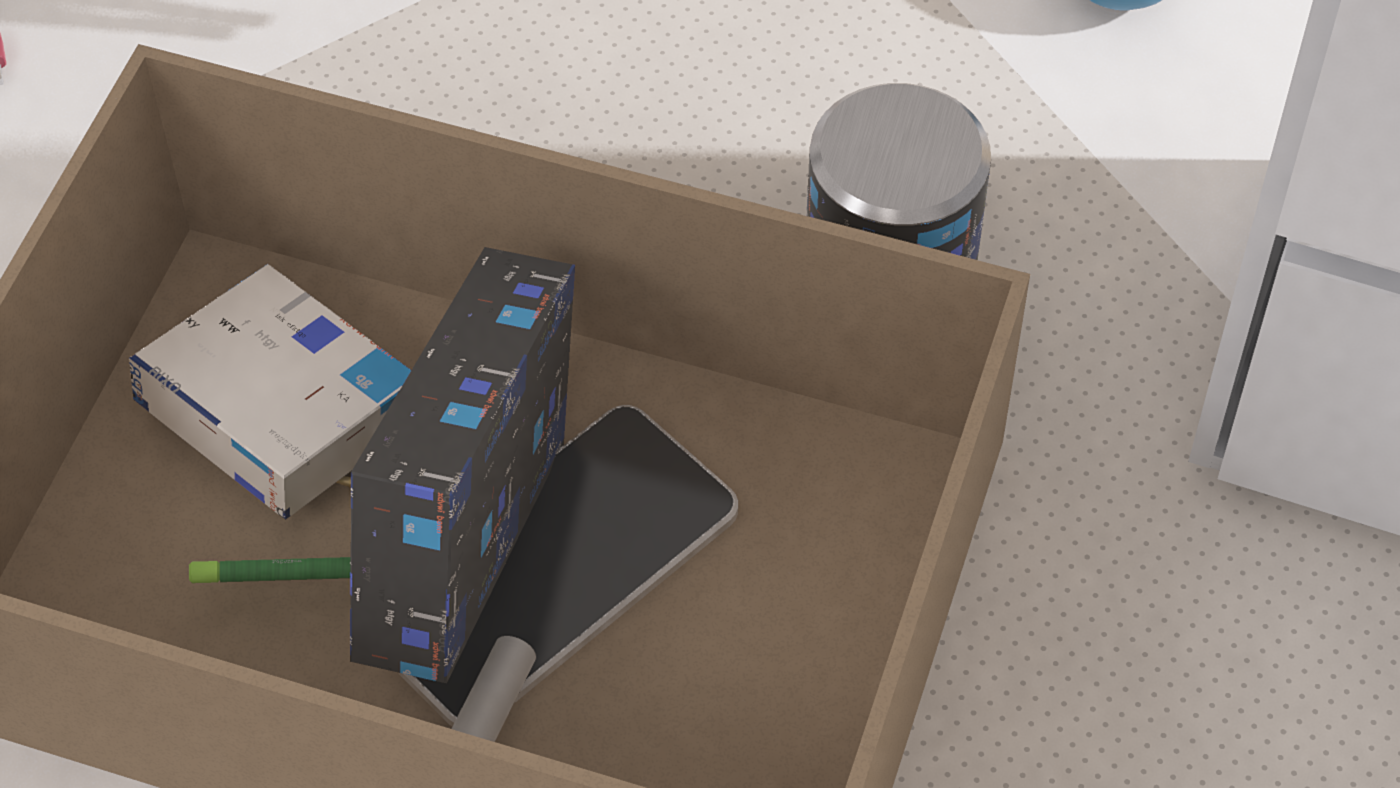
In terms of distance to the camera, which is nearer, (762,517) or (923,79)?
(762,517)

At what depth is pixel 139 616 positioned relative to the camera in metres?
1.112

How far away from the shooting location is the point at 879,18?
1.295 meters

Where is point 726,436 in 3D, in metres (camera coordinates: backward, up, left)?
(-1.160, -0.018, -0.011)

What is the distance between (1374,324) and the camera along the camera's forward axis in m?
1.021

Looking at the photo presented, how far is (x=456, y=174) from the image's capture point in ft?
3.680

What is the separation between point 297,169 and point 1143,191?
380mm

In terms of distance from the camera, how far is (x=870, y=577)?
1.121 meters

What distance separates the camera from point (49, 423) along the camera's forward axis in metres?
1.129

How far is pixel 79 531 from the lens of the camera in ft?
3.722

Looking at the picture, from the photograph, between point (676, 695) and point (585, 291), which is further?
point (585, 291)

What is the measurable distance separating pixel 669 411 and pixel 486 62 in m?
0.217

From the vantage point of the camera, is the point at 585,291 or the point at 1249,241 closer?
the point at 1249,241

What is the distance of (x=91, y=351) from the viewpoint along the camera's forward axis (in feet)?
3.779

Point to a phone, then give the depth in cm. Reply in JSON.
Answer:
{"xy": [592, 547], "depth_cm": 112.0}

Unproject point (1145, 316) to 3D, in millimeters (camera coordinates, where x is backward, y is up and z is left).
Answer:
(-1198, 34, -195)

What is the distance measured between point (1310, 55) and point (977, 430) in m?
0.187

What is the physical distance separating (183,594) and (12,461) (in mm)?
87
